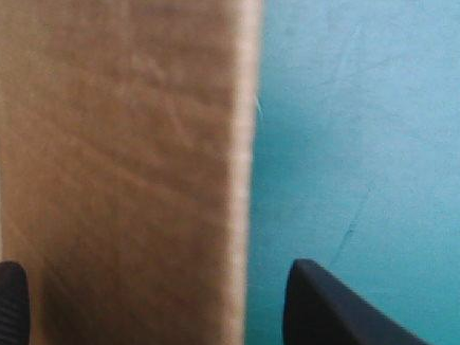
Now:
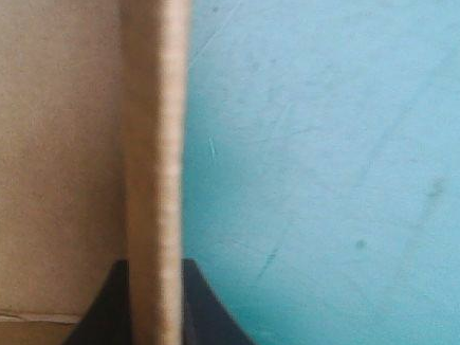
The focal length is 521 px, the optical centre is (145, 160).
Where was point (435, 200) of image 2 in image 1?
out of view
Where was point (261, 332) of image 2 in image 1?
hidden
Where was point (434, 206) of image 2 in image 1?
out of view
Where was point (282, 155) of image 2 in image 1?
[353, 99]
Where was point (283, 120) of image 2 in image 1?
[351, 51]
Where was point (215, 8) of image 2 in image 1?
out of view
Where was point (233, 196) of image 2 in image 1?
[290, 160]
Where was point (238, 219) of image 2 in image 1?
[300, 189]
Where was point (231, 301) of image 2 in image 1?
hidden
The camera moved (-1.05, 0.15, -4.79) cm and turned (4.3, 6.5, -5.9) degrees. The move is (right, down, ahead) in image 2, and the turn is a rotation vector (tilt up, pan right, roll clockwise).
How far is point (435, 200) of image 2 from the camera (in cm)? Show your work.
Match in image 1: out of view, so can't triangulate
Estimated depth ≈ 22.2 cm
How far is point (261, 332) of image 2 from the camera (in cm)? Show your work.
Match in image 1: hidden, so can't triangulate
Estimated depth ≈ 23.4 cm
